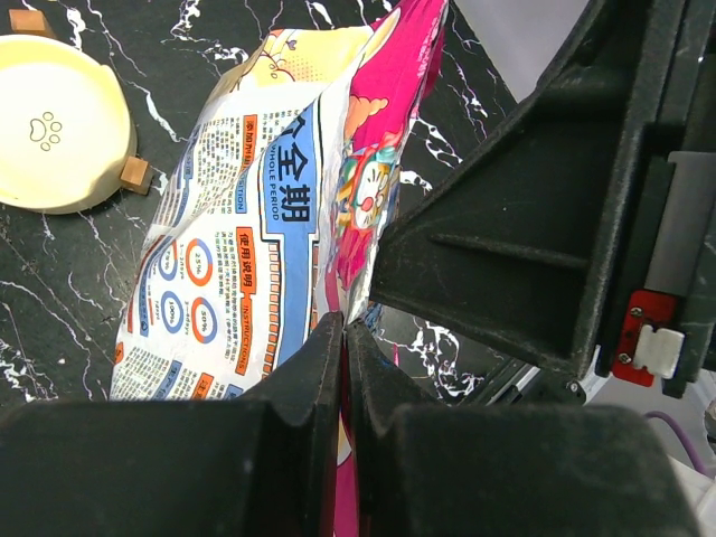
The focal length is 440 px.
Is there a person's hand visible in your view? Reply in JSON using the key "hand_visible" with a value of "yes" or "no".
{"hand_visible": "no"}
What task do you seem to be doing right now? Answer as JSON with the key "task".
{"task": "gripping and handling a printed bag by its edge"}
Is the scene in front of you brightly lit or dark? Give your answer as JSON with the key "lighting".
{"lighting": "brightly lit"}
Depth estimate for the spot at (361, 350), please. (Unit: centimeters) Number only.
10.7
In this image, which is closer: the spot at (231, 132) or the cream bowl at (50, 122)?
spot at (231, 132)
